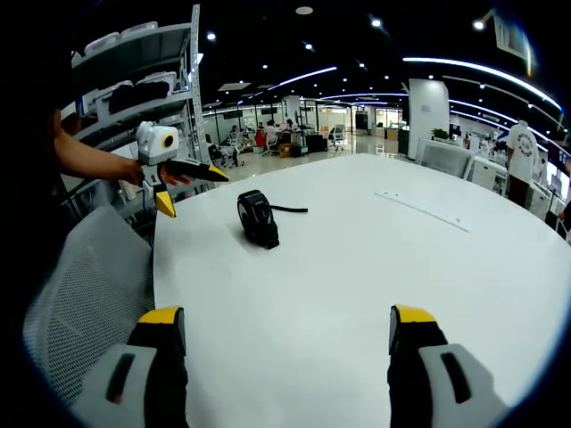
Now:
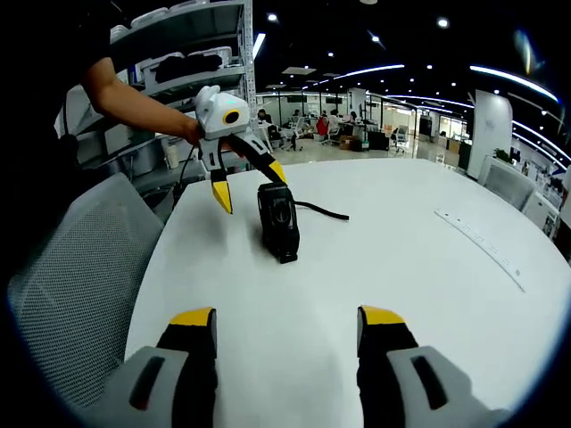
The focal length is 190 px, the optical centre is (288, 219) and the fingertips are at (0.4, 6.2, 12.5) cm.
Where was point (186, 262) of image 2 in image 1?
[189, 268]
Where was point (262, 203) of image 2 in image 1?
[245, 208]
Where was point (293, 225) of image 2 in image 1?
[270, 219]
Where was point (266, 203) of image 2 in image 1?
[249, 207]
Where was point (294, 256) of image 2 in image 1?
[277, 241]
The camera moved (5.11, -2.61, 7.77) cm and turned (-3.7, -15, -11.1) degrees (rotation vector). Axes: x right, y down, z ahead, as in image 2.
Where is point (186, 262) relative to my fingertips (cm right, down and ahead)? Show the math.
In image 1: (189, 268)
Lens distortion: large, but it mostly cancels out here
Corrected for the turn = (189, 268) rotated by (3.7, 15, 11.1) degrees = (241, 238)
Disparity in x = 241 - 186 = 55 px
Pixels from centre = 241 - 288 = -47 px
Depth = (focal length × move right - pixels from centre × move ahead) / disparity = (190 × 5.11 - (-47) × 7.77) / 55 = (970.9 - (-365.19)) / 55 = 1336.09 / 55 = 24.3 cm
Right of the camera ≈ -14.8 cm
Down from the camera ≈ 6.3 cm
From the fingertips = (right, down, depth) - fingertips = (-14.8, 6.3, 24.3) - (0.4, 6.2, 12.5) = (-15.2, 0.1, 11.8) cm
Would closing now pinch that exact spot? no
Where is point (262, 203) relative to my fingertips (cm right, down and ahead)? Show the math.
In image 1: (245, 208)
Lens distortion: small
Corrected for the turn = (245, 208) rotated by (3.7, 15, 11.1) degrees = (299, 193)
Disparity in x = 299 - 262 = 37 px
Pixels from centre = 299 - 288 = 11 px
Depth = (focal length × move right - pixels from centre × move ahead) / disparity = (190 × 5.11 - 11 × 7.77) / 37 = (970.9 - 85.47) / 37 = 885.43 / 37 = 23.9 cm
Right of the camera = (x - centre x) × depth / focal length = (262 - 288) × 23.9 / 190 = -3.3 cm
Down from the camera = (y - centre y) × depth / focal length = (203 - 219) × 23.9 / 190 = -2.0 cm
From the fingertips = (right, down, depth) - fingertips = (-3.3, -2.0, 23.9) - (0.4, 6.2, 12.5) = (-3.7, -8.2, 11.4) cm
Would closing now pinch that exact spot? no
